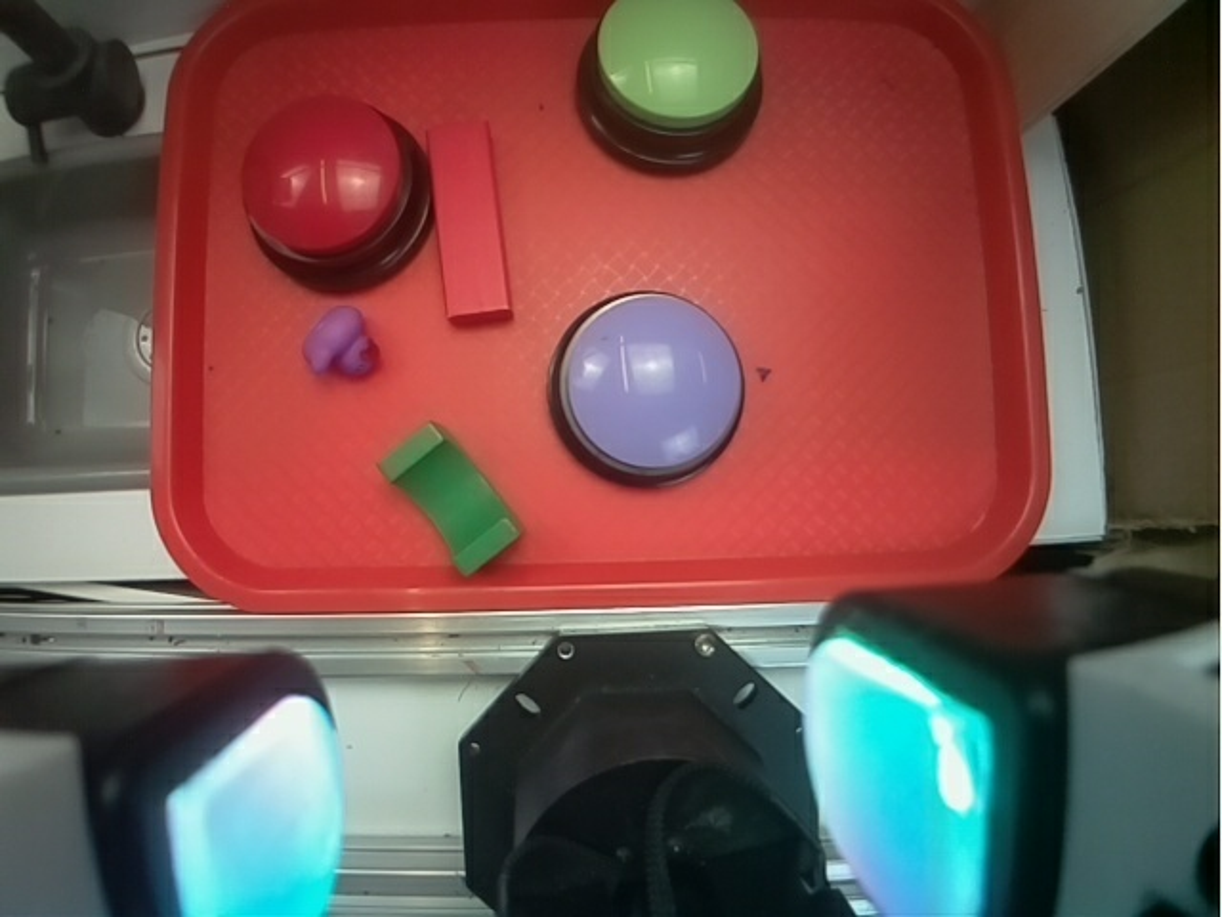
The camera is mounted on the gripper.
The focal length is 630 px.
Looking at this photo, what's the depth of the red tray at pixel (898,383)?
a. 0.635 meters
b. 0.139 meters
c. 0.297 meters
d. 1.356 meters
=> c.
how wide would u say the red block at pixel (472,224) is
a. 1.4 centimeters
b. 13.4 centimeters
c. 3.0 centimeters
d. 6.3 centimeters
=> c.
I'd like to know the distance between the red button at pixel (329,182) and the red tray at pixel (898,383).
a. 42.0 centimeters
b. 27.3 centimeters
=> b.
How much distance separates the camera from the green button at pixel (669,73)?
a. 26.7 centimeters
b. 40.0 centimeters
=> a.
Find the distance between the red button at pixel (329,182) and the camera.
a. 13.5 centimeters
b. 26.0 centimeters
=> b.
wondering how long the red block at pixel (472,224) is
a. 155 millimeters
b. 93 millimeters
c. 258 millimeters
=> b.
